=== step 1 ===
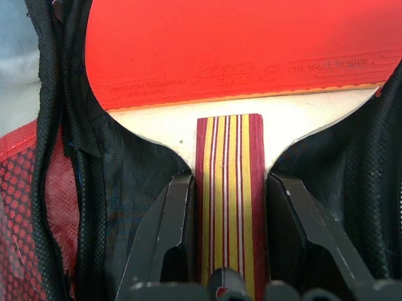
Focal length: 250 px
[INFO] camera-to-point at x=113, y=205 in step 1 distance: 0.11 metres
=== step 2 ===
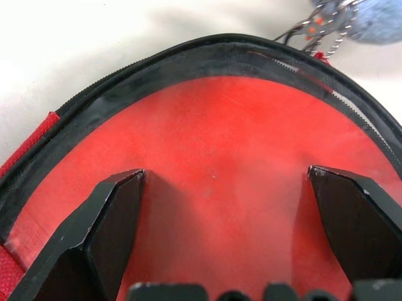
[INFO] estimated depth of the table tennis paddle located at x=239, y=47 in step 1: 0.10 metres
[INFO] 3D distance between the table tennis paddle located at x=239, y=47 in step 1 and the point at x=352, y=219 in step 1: 0.08 metres
